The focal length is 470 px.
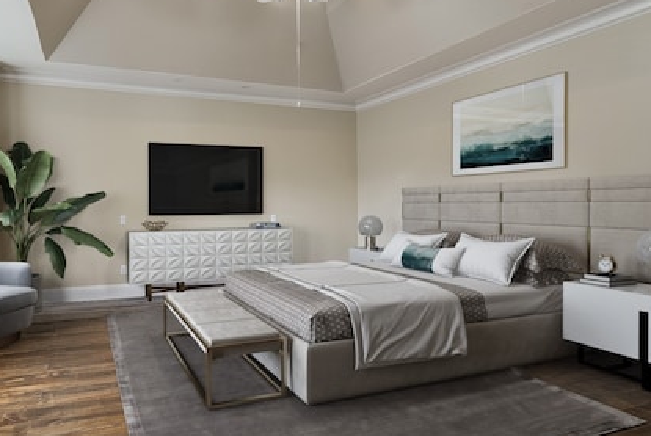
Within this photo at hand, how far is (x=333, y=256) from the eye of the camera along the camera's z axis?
23.4 feet

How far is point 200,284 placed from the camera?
5872 millimetres

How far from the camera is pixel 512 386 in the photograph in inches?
130

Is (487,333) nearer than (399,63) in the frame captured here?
Yes

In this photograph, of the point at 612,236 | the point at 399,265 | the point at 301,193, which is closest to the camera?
the point at 612,236

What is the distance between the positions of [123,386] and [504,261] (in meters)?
3.03

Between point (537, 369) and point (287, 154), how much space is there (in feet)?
13.8

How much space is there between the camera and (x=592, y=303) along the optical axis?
12.0 ft

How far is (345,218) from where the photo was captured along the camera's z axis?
283 inches

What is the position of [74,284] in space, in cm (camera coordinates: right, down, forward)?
(-305, 81, 538)

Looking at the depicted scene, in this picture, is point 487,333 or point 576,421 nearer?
point 576,421

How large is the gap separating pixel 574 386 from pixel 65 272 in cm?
507

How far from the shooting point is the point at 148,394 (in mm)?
2894

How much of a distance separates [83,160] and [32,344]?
245 cm

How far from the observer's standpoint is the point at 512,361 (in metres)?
3.64

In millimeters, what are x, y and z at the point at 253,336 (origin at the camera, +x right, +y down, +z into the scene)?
(-448, 717, 2833)

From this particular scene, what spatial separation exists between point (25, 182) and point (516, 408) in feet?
15.8

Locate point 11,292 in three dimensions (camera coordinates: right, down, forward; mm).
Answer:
(-2595, 617, 3607)

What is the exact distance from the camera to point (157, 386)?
302 centimetres

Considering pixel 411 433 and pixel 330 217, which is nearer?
pixel 411 433

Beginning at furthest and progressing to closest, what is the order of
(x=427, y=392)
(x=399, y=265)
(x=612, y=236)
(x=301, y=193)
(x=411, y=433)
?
(x=301, y=193)
(x=399, y=265)
(x=612, y=236)
(x=427, y=392)
(x=411, y=433)

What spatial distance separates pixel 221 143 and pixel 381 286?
11.8 ft

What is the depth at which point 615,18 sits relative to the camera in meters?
3.98
